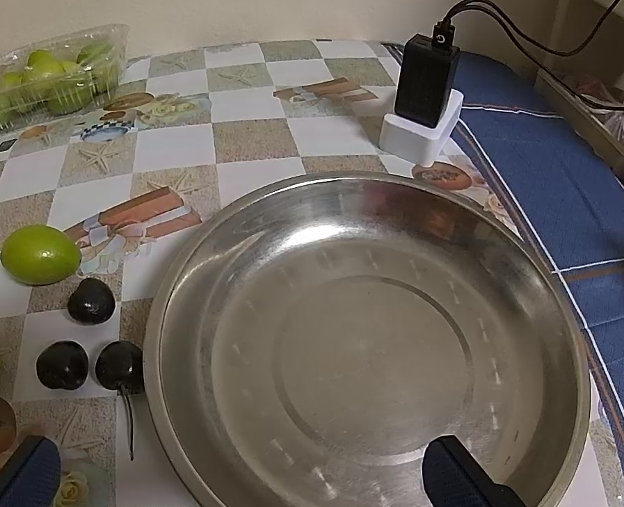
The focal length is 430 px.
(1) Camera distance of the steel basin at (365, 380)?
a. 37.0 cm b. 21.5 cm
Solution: b.
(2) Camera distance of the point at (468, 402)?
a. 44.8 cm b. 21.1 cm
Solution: b.
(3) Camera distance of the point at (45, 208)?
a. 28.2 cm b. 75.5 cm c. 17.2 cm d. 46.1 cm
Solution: a.
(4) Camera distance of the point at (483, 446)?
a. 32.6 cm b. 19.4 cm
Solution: b.
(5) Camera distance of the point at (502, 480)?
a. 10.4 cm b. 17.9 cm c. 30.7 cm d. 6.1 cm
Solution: b.
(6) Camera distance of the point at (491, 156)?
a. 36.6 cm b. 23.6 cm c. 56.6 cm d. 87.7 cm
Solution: a.
